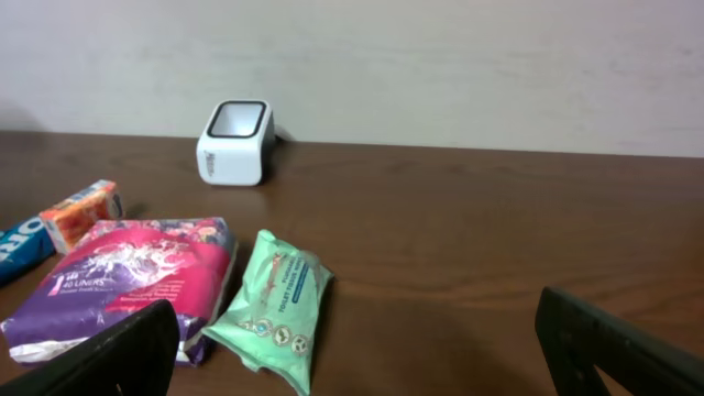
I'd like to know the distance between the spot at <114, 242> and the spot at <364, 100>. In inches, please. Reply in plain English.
The 3D distance between the spot at <114, 242> and the spot at <364, 100> comes to 15.4 in.
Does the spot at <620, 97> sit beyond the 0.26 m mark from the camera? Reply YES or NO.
YES
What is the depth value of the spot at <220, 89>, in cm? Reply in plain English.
Along the camera's viewing axis, the spot at <220, 89> is 58.0 cm out.
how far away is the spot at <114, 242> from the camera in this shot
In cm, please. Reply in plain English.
Along the camera's viewing axis, the spot at <114, 242> is 29.9 cm out.
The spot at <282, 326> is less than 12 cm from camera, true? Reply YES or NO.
NO
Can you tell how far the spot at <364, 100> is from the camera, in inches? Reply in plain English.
Seen from the camera, the spot at <364, 100> lies at a depth of 22.0 in.
